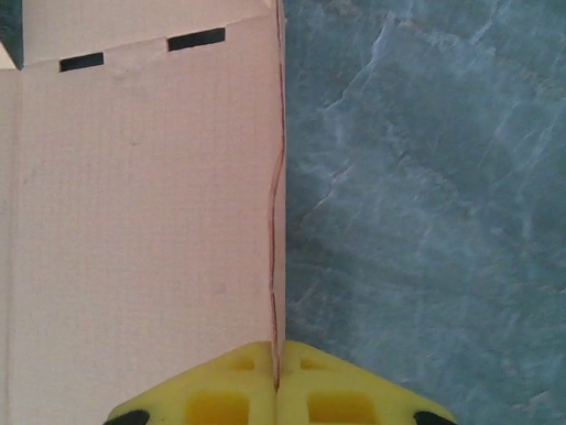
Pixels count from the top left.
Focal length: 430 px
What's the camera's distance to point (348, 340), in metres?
Point (348, 340) sits about 0.157 metres away.
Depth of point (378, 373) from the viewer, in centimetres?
Estimated at 15.8 centimetres.
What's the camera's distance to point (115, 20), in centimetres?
Depth: 14.0 centimetres.
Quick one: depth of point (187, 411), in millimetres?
It's about 69 millimetres away.
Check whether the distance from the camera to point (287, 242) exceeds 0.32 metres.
no
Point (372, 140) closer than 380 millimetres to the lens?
yes
